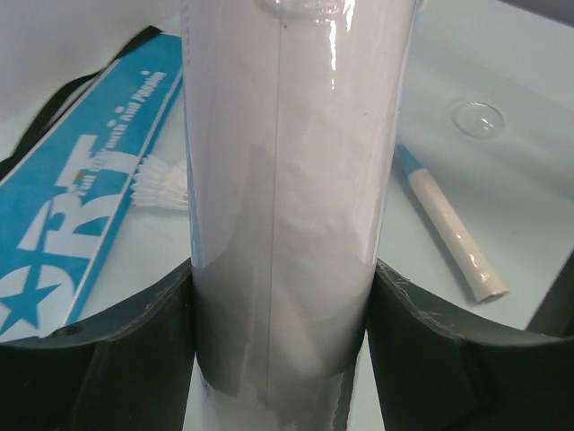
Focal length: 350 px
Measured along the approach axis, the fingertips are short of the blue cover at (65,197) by 213 mm.
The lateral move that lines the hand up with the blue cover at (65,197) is 277 mm to the left.
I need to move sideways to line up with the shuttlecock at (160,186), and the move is 147 mm to the left.
